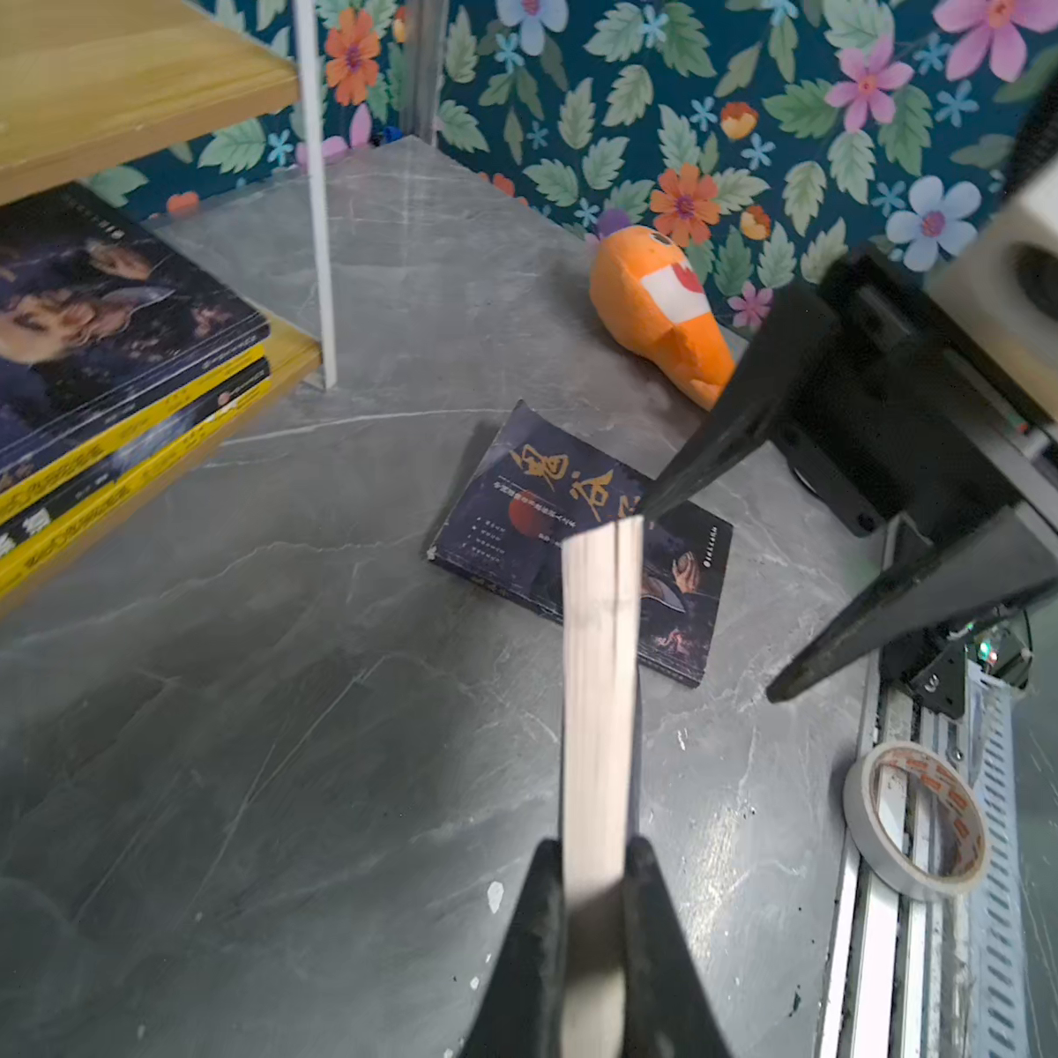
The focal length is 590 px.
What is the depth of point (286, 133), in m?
0.63
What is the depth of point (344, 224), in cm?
60.7
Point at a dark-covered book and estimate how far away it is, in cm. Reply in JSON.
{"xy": [547, 487], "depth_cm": 46.4}
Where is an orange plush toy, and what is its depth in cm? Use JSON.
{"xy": [647, 292], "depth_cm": 55.7}
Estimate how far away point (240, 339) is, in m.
0.36
